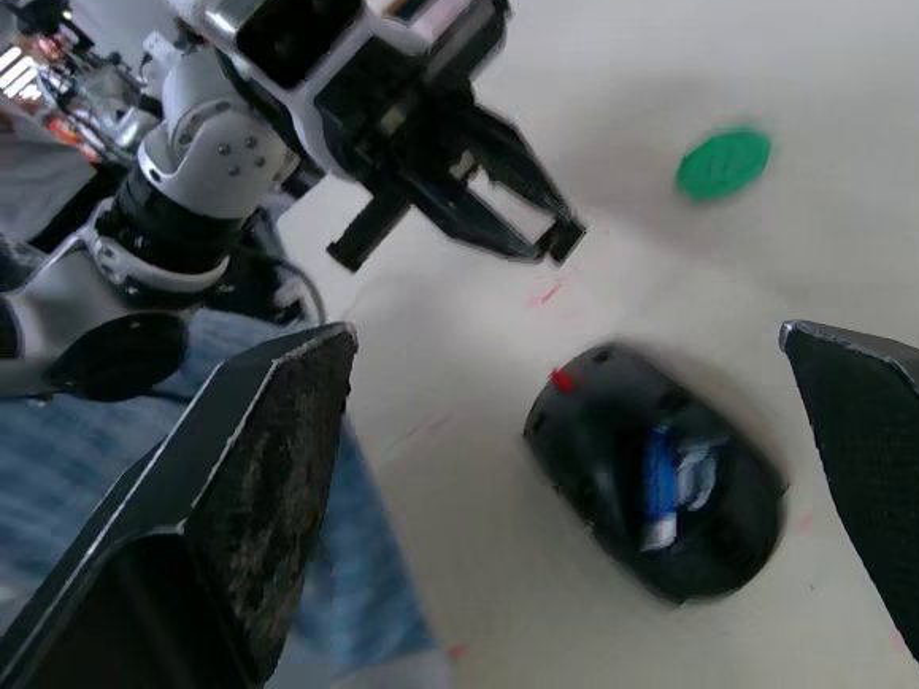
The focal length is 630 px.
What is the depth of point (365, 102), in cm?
20.6
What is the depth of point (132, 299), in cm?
30.8
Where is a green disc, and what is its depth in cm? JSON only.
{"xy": [732, 157], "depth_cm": 29.5}
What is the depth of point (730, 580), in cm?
18.0
